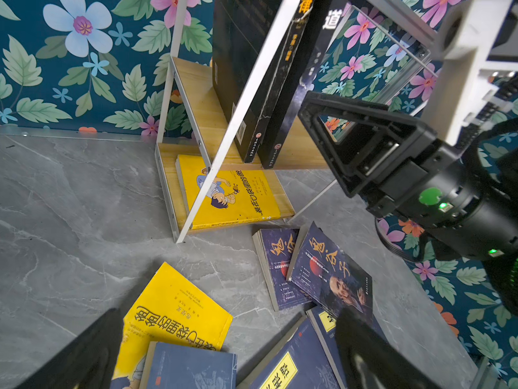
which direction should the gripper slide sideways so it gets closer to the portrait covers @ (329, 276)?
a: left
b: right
b
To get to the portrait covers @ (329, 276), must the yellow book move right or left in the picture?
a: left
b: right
b
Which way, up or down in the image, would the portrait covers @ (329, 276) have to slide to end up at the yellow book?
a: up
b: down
a
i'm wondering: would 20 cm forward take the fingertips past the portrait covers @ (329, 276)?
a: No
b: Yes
a
